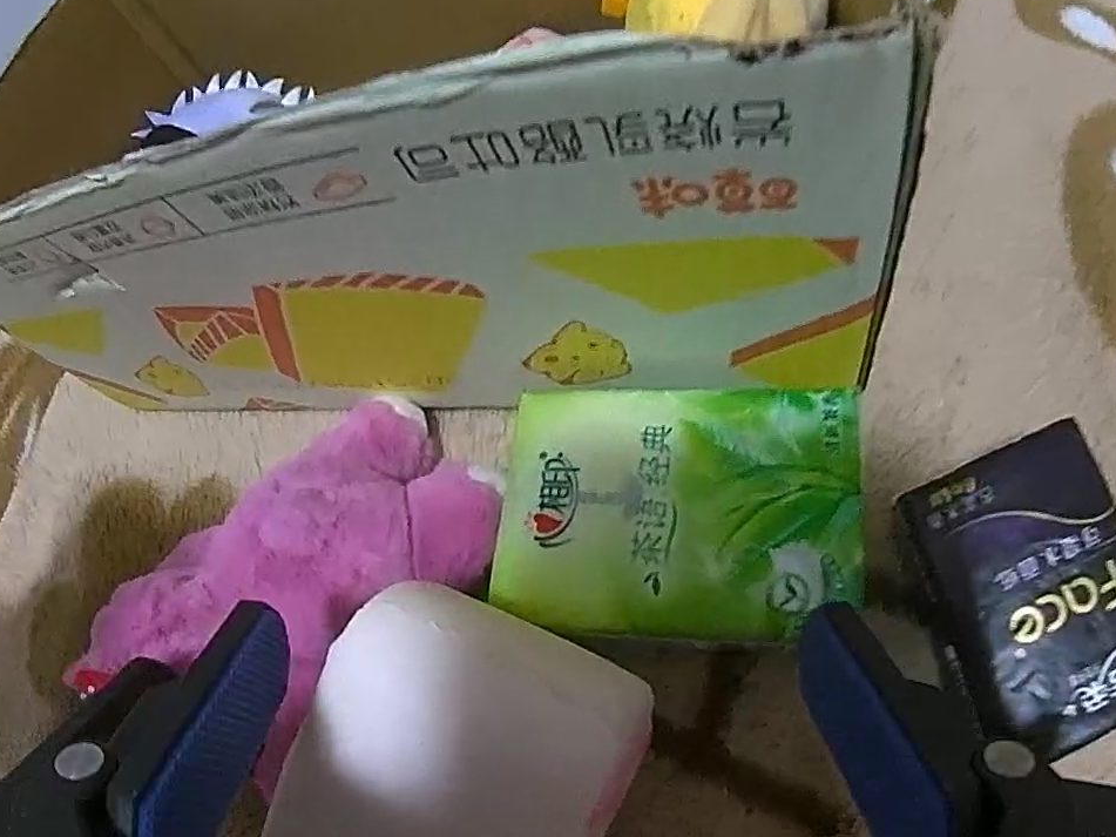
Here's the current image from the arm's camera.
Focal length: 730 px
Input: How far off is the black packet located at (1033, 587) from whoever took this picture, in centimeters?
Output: Close to 11.3 centimeters.
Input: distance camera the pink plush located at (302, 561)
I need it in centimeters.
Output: Roughly 14.0 centimeters from the viewpoint.
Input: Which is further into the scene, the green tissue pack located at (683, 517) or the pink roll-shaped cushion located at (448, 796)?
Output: The green tissue pack.
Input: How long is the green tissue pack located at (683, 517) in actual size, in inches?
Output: Maybe 2.8 inches.
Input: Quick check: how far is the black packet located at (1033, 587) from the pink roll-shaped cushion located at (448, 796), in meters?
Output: My estimate is 0.112 meters.
